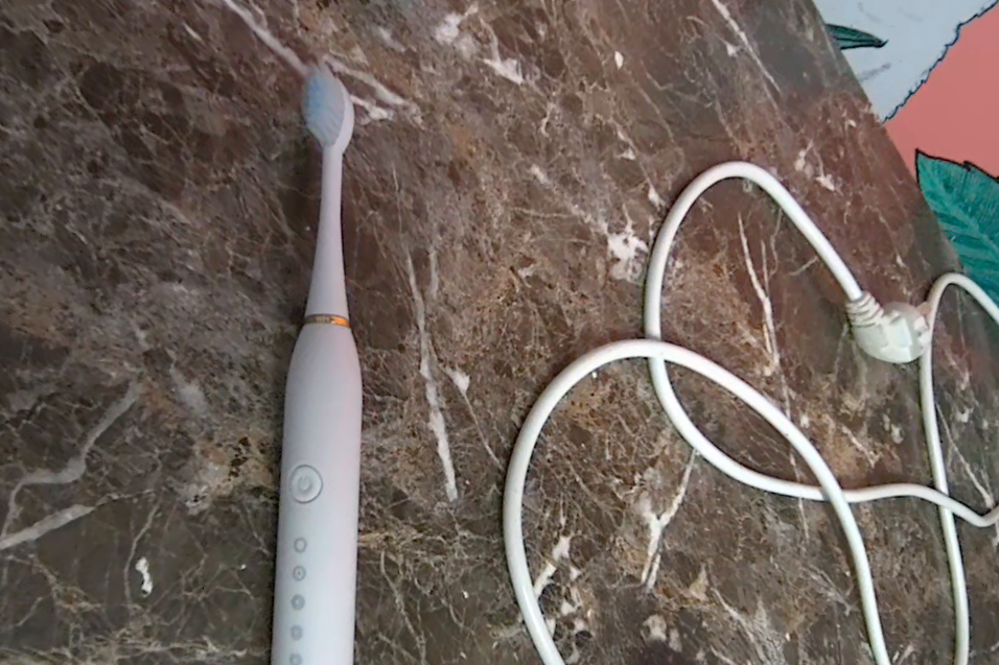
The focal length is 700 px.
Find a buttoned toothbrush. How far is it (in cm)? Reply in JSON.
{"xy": [315, 572], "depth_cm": 20.4}
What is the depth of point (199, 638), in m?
0.205
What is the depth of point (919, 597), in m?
0.459
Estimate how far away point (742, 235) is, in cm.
37.3
